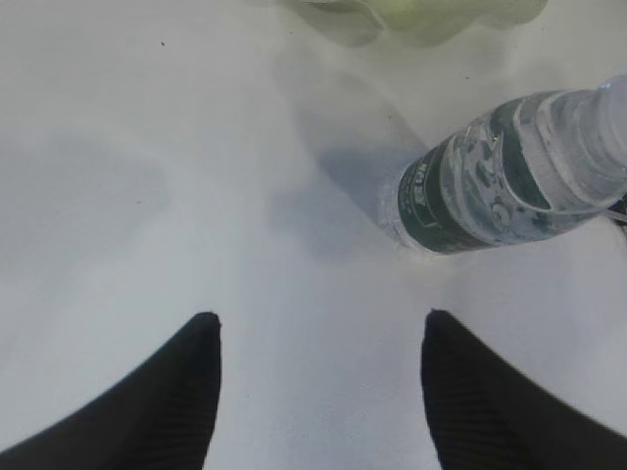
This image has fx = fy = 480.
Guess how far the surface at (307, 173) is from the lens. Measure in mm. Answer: About 293mm.
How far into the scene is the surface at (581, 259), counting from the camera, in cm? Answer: About 32cm.
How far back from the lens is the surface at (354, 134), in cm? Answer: About 30cm.
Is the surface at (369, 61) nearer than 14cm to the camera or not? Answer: Nope.
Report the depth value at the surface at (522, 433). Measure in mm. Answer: About 70mm.
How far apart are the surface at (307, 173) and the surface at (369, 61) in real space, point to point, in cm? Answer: About 9cm.
